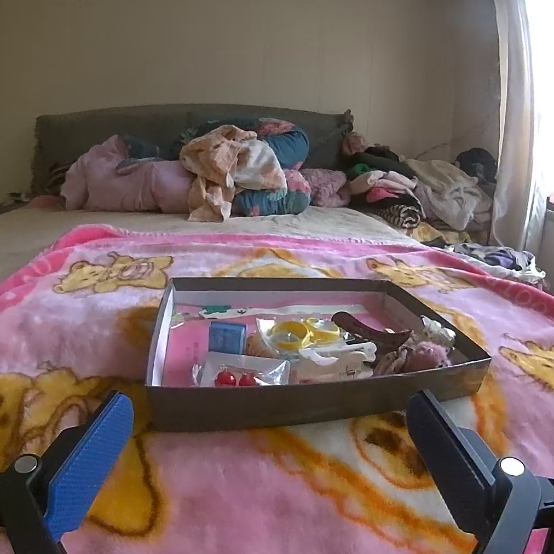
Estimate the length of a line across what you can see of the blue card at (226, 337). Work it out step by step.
Physical size: about 3.2 cm
Edges: (208, 336), (246, 339)
Size in the image = sqrt((246 - 208)^2 + (339 - 336)^2) = 38 px
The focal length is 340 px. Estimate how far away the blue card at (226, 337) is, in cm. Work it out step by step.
Distance from the camera = focal length * physical size / size in the image = 340 * 3.2 / 38 = 28.6 cm
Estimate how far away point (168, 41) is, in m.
1.778
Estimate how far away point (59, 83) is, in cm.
173.5
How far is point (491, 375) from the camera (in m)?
0.303
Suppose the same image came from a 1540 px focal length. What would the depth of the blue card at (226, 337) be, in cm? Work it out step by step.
Distance from the camera = focal length * physical size / size in the image = 1540 * 3.2 / 38 = 129.7 cm
